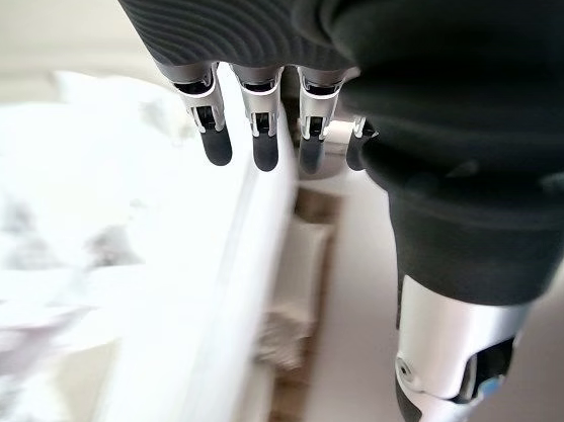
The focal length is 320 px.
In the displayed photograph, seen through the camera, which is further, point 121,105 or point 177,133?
point 177,133

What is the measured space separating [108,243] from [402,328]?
495mm

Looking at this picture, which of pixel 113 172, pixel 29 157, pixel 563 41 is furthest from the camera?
pixel 113 172

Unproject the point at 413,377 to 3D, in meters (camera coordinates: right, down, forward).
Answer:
(0.035, 0.044, 0.081)

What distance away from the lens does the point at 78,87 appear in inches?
15.34

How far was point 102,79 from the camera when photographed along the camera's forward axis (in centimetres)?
42.0

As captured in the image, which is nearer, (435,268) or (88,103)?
(435,268)

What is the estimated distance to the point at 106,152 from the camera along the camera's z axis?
1.463ft

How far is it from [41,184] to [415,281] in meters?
0.427

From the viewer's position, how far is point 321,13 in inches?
2.43

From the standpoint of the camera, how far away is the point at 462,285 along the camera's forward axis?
0.060 m

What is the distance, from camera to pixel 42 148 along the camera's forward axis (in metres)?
0.360

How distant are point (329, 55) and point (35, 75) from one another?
391 millimetres

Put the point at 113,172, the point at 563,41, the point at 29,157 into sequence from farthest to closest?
1. the point at 113,172
2. the point at 29,157
3. the point at 563,41

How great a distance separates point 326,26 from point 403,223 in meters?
0.041

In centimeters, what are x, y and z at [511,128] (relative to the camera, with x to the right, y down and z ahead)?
(3.3, -1.2, 4.7)

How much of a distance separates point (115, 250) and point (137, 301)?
12.8cm

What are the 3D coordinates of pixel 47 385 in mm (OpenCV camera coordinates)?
(-311, 231, 407)

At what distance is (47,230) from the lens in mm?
380

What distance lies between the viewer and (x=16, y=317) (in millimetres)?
357

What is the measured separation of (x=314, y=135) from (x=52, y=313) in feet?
1.391

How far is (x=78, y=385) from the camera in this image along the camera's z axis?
463mm

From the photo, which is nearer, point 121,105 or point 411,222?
point 411,222
